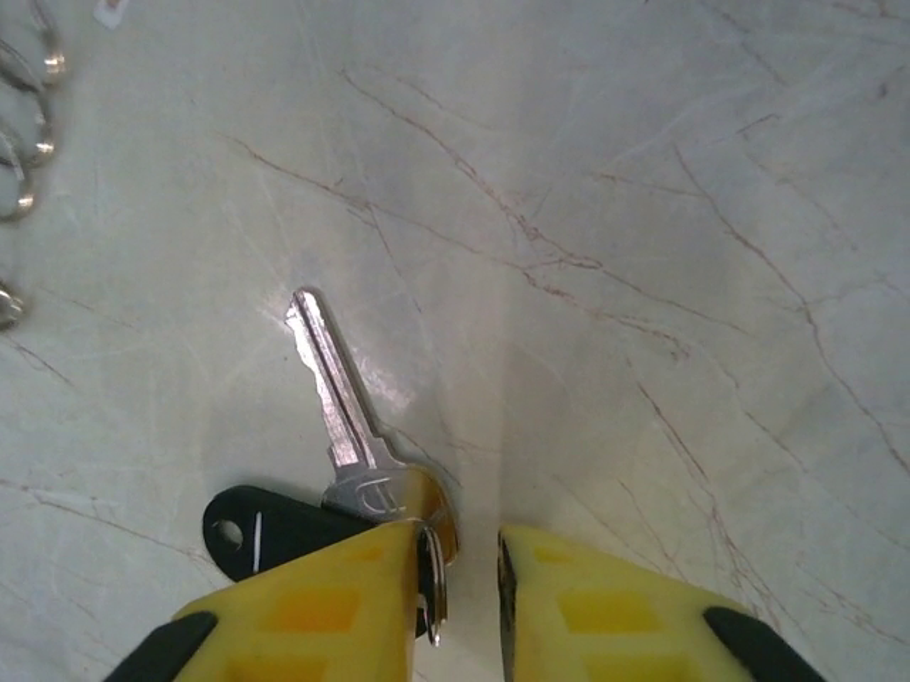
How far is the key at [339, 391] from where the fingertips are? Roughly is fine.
34 mm
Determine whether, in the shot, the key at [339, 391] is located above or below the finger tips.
above
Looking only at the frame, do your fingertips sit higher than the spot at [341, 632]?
yes
